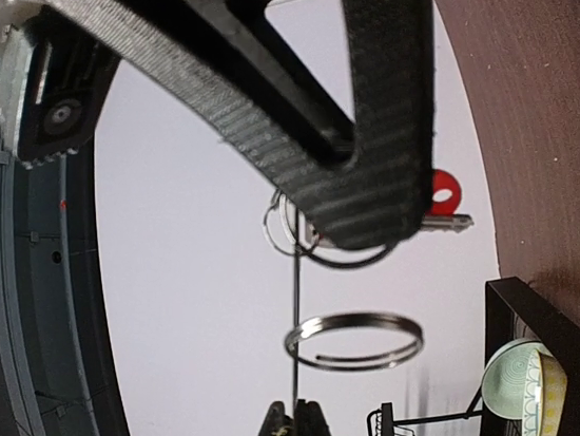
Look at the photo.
depth at the point at x=181, y=214 = 79.9 cm
the point at x=120, y=182 z-depth = 85.8 cm
lens-to-point at x=279, y=72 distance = 6.5 cm
sensor-to-point at x=11, y=403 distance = 159.1 cm
depth to the point at x=227, y=308 = 75.0 cm
the point at x=4, y=221 depth (from camera) = 181.9 cm
the point at x=110, y=216 to the point at x=4, y=221 straight line = 169.7 cm
